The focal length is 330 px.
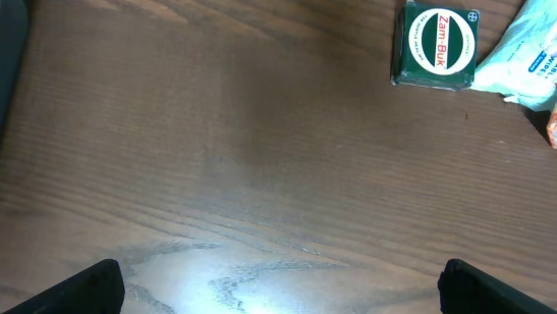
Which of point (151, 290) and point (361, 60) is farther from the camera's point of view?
point (361, 60)

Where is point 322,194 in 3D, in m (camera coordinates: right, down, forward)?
(0.037, 0.032, 0.281)

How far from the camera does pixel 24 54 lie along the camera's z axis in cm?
28.1

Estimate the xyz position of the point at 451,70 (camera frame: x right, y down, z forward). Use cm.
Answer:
(13.9, -6.9, 26.4)

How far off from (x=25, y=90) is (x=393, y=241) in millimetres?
338

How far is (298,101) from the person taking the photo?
11.28 inches

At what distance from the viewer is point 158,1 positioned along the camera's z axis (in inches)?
11.36

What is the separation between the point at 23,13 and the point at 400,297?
0.390 m

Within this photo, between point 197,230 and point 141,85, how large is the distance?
133 mm

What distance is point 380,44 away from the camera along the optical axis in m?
0.292

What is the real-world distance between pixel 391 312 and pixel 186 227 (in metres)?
0.186

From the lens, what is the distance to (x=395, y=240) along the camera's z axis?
0.920 ft

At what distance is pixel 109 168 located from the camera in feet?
0.907

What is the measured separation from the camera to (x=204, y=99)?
28.4cm

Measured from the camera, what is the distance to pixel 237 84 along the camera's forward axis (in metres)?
0.286

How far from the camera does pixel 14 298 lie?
265 millimetres

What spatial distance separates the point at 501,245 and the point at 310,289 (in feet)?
0.559

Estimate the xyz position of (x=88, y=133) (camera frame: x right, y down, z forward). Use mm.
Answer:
(-161, -20, 278)

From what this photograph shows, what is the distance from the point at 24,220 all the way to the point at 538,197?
0.439 meters
